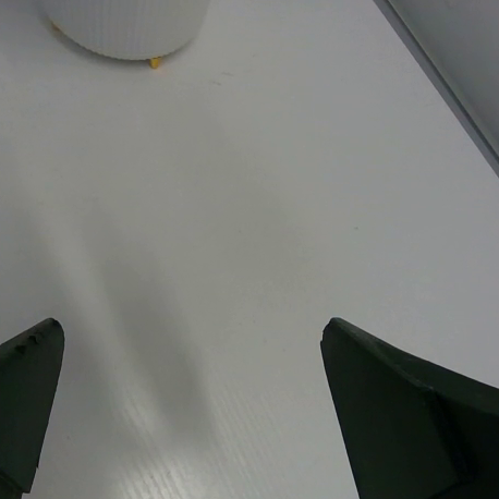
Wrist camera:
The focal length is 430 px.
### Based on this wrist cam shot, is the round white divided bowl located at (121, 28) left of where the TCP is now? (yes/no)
yes

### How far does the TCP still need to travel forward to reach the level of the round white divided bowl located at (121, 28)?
About 25.8cm.

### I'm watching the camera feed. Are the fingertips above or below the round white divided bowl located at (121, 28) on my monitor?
Below.

